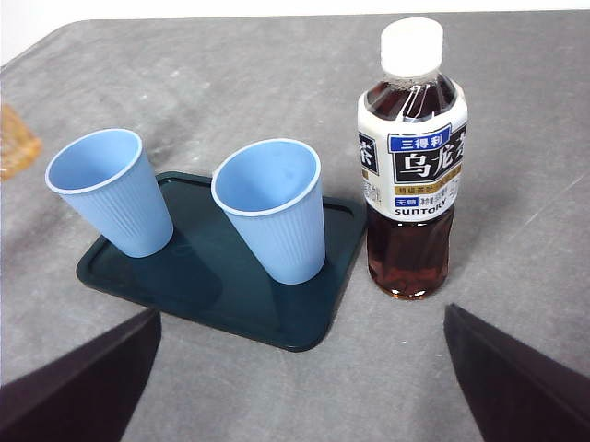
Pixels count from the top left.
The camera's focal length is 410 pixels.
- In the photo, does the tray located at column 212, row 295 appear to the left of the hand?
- yes
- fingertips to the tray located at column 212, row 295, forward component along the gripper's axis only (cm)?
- 22 centimeters
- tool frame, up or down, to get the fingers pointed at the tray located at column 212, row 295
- down
